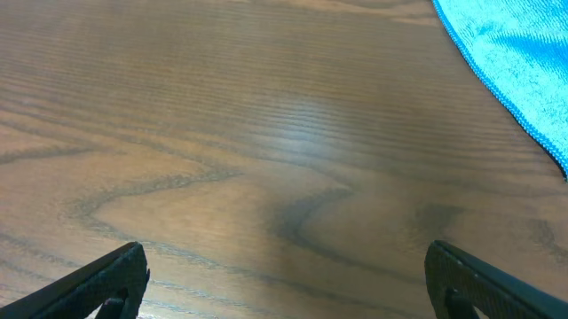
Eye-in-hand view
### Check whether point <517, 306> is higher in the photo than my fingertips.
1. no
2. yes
1. no

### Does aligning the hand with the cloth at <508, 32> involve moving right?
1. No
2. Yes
2. Yes

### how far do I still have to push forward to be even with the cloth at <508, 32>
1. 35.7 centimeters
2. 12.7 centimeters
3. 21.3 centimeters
3. 21.3 centimeters

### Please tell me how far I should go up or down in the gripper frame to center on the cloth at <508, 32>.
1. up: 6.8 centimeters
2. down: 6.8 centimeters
1. up: 6.8 centimeters

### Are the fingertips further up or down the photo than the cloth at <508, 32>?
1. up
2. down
2. down

